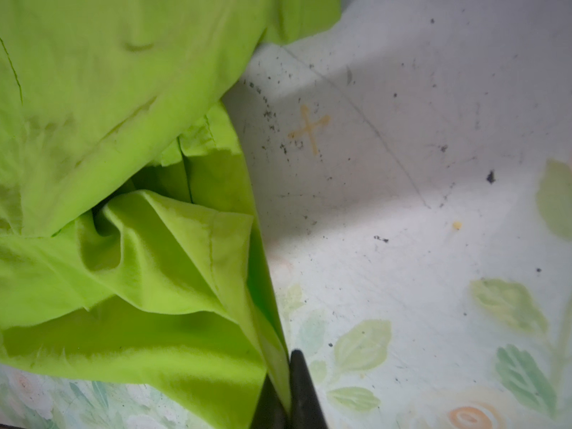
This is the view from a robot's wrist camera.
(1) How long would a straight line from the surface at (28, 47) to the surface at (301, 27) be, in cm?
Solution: ~20.7 centimeters
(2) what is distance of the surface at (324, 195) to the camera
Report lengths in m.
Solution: ~0.150 meters
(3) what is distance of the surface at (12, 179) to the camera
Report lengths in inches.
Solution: ~8.6 inches
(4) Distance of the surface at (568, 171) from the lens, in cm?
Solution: ~11.0 centimeters
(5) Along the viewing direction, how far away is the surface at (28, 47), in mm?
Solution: ~185 millimeters
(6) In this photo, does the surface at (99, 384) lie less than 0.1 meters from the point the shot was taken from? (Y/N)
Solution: N
